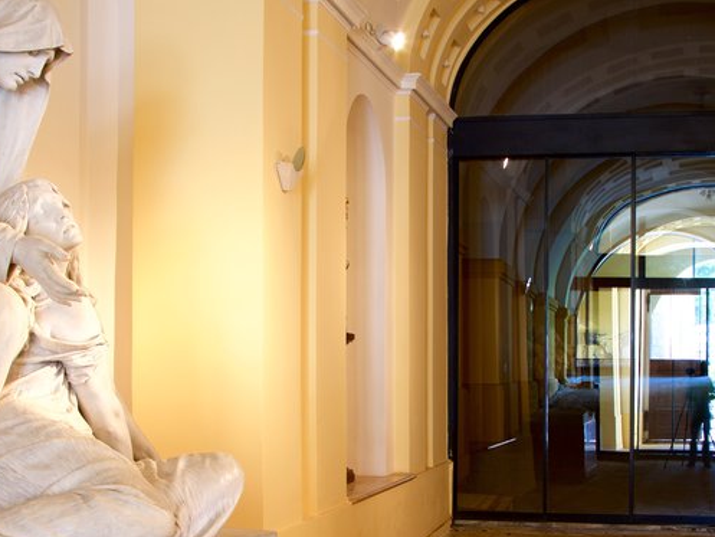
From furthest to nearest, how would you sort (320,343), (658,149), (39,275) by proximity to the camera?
(658,149), (320,343), (39,275)

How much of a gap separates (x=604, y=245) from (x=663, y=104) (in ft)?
5.06

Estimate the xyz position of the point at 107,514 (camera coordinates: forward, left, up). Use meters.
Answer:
(3.71, 0.68, -0.67)

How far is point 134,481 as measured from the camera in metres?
3.92

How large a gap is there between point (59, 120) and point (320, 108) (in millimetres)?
1694

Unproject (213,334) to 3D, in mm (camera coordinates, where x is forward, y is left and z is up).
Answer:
(6574, 693, -319)

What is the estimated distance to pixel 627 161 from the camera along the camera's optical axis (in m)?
14.3

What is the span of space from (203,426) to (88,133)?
1545 millimetres

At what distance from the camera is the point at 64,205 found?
412 cm

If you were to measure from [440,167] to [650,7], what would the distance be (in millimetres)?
2808

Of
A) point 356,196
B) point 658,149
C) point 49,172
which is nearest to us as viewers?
point 49,172

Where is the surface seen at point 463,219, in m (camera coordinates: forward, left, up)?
(13.38, -1.04, 0.48)

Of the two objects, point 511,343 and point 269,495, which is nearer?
point 269,495

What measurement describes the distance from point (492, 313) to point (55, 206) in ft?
31.9

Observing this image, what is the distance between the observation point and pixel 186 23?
261 inches

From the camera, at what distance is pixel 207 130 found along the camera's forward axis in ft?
21.6

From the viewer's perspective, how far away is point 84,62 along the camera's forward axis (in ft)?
21.9

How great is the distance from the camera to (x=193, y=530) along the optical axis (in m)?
4.13

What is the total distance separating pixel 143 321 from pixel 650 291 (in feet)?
26.3

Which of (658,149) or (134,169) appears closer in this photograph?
(134,169)

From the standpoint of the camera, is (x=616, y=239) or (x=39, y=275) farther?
(x=616, y=239)

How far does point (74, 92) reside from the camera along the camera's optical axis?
6.59 meters

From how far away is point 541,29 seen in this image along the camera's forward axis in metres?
13.5
